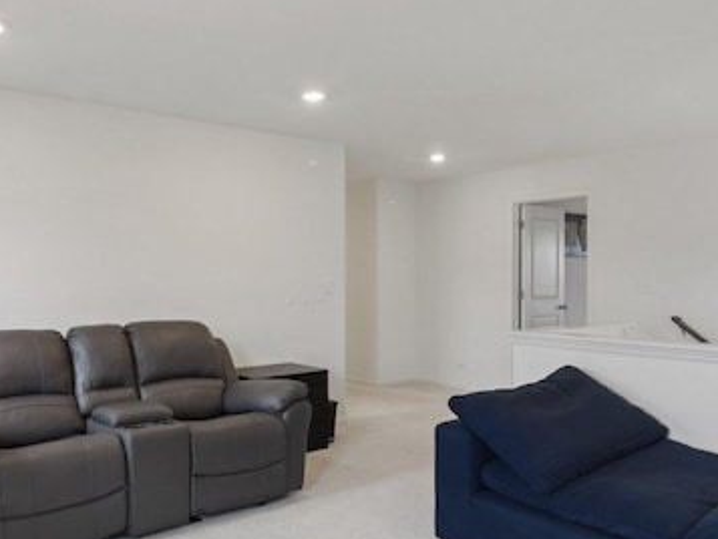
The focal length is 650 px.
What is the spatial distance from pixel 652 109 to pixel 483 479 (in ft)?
9.89

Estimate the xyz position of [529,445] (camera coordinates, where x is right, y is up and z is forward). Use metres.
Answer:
(0.73, -0.76, 2.87)

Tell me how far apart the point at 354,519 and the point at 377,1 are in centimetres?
256

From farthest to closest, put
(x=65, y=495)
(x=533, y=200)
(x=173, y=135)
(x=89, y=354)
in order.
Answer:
1. (x=533, y=200)
2. (x=173, y=135)
3. (x=89, y=354)
4. (x=65, y=495)

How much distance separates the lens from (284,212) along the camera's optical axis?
530 cm

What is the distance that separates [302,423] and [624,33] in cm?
263

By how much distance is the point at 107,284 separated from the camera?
13.9 ft

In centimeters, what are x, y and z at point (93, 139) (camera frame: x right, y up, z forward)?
(-178, 87, 420)

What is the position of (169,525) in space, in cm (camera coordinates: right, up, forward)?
(-97, -130, 320)

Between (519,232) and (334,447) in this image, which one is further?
(519,232)

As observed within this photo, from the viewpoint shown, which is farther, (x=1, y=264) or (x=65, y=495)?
(x=1, y=264)

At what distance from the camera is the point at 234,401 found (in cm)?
388

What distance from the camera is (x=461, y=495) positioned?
3072 mm

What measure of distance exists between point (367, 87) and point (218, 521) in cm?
266

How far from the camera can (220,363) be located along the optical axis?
168 inches

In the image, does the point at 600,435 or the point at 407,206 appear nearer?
the point at 600,435

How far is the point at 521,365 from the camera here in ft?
13.3

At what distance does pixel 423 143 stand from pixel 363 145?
522 millimetres

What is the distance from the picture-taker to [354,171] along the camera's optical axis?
23.4ft

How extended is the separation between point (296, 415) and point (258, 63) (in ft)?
6.55

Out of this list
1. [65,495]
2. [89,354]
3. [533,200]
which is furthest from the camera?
[533,200]

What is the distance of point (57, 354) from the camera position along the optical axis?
357cm

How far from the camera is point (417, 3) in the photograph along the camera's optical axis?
2.80 m
